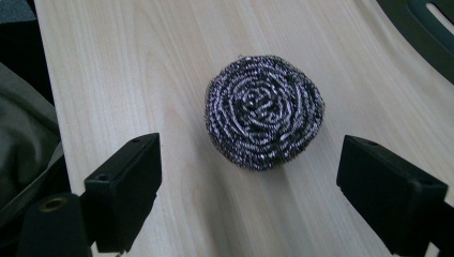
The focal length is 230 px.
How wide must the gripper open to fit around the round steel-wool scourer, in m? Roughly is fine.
Probably around 0.06 m.
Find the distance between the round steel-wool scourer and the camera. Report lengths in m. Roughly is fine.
Around 0.11 m.
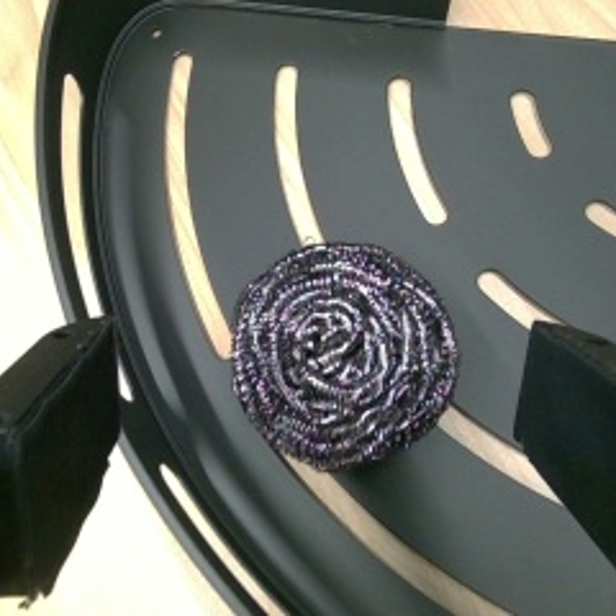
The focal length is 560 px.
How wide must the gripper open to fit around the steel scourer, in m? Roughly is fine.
Probably around 0.05 m.
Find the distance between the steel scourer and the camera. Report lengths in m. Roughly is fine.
Around 0.13 m.
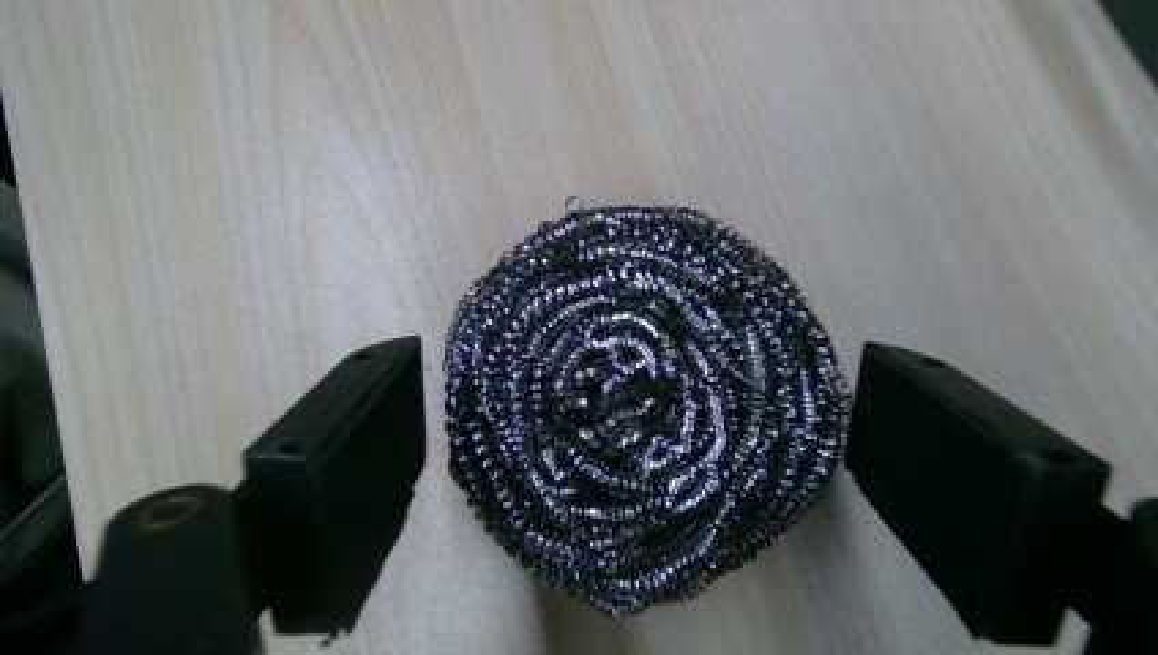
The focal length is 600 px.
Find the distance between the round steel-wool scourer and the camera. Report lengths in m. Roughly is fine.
Around 0.08 m.
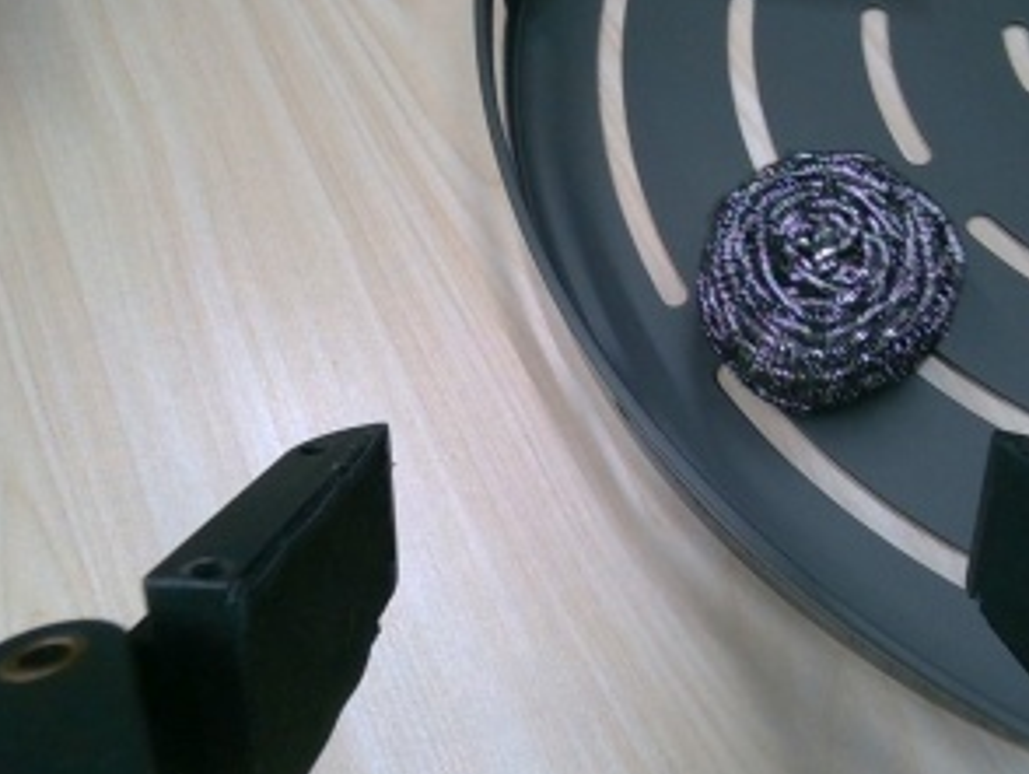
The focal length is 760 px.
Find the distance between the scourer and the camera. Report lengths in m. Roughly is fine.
Around 0.16 m.
